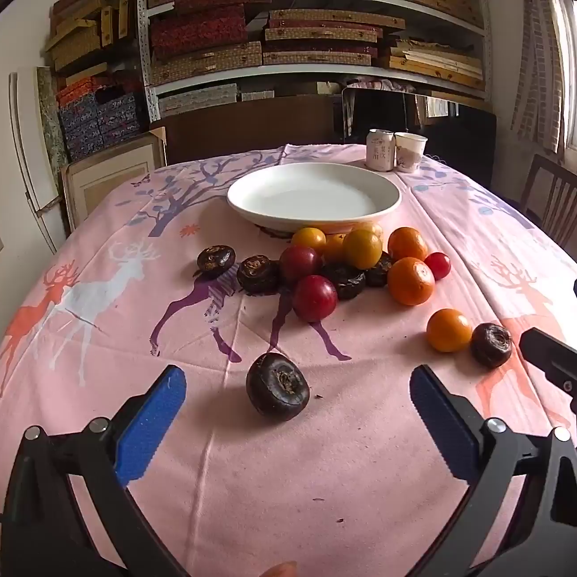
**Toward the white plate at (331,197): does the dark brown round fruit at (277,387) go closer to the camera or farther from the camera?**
Farther

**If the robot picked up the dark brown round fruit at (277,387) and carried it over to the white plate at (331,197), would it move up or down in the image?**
Up

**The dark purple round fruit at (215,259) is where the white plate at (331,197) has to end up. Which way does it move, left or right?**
Left

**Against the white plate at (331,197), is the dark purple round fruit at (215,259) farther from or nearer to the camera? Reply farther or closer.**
Closer

